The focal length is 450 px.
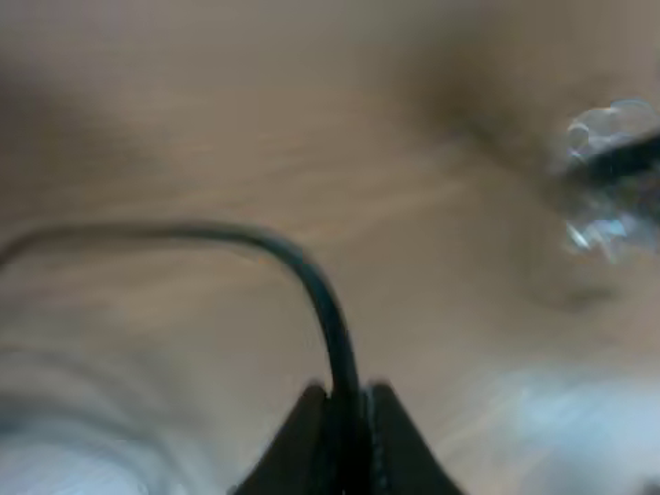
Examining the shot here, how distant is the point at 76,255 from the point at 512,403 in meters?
0.345

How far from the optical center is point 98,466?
8.25 inches

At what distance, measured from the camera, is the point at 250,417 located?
0.252 m

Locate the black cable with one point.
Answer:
[307,277]

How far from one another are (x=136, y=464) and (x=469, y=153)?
348mm

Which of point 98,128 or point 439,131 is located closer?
point 98,128

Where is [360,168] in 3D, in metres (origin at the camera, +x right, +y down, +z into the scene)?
(0.023, -0.058, 0.330)

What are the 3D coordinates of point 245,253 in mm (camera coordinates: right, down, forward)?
(-50, 4, 269)

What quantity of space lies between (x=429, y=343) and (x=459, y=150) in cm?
17.7

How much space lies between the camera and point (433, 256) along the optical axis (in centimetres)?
35.6

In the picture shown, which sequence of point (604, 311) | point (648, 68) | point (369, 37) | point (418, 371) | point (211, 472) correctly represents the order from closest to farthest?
point (211, 472), point (418, 371), point (369, 37), point (604, 311), point (648, 68)

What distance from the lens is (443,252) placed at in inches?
14.29

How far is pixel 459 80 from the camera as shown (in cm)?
41.8

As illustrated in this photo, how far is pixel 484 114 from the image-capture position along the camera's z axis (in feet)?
1.413

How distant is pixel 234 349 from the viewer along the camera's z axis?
10.02 inches

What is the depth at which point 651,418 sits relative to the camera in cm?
50.5

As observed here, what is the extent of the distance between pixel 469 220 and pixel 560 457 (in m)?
0.234

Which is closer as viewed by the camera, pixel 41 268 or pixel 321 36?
pixel 41 268
